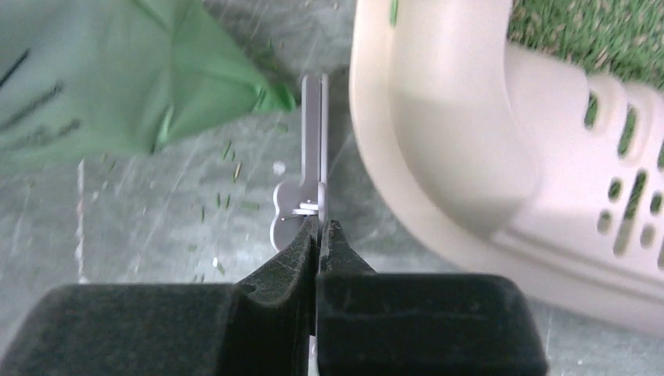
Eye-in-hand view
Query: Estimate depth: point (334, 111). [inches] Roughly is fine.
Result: 7in or so.
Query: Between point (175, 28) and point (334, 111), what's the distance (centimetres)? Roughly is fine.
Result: Somewhere around 9cm.
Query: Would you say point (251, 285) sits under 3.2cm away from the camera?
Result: no
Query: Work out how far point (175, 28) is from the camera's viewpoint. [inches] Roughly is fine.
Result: Roughly 5in from the viewpoint.
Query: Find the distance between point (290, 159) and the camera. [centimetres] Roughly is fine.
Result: Looks like 19cm.
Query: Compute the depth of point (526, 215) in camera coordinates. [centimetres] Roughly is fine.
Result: Close to 9cm.
